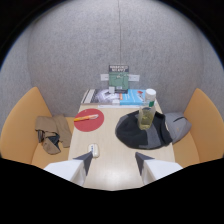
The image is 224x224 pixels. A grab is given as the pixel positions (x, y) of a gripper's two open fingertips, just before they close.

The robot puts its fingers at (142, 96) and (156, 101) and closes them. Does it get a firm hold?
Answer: Yes

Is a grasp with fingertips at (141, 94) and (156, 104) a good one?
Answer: Yes

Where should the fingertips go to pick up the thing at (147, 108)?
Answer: [[143, 93], [158, 104]]

